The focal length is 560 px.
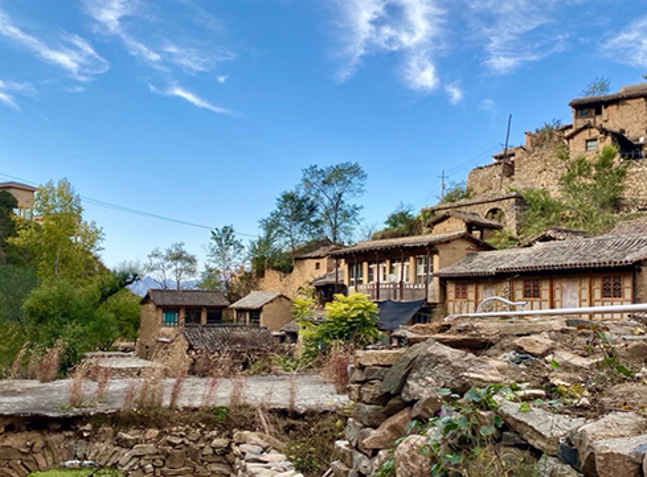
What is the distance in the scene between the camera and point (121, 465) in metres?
8.82

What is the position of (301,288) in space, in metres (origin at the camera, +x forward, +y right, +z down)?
(36.64, -1.47, 3.35)

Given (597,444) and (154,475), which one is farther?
(154,475)

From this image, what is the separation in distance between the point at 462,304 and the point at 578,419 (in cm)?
2043

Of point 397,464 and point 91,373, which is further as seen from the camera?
point 91,373

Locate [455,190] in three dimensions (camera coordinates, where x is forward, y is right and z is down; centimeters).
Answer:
(4530, 1080, -384)

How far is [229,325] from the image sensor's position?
2716cm

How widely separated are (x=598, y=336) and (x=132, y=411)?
7.83 metres

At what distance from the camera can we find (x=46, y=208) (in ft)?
110

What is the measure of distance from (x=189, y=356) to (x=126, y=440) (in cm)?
1269

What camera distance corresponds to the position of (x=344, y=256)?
29.4m

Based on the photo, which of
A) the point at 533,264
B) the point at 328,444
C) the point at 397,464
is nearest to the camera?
the point at 397,464

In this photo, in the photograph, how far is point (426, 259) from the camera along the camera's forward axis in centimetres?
2547

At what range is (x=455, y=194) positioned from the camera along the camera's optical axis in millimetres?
44689

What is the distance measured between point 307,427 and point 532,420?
286 inches

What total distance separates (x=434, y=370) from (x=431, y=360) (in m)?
0.09

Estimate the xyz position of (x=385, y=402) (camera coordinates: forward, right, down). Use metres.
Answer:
(3.83, 0.44, 1.15)

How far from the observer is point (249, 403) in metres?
9.66

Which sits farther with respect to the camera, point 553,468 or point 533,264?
point 533,264

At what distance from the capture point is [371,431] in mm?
3747

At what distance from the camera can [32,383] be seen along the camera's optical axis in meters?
12.4

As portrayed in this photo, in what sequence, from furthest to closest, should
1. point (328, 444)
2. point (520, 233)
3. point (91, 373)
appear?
point (520, 233) > point (91, 373) > point (328, 444)

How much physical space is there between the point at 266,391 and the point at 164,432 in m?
2.52
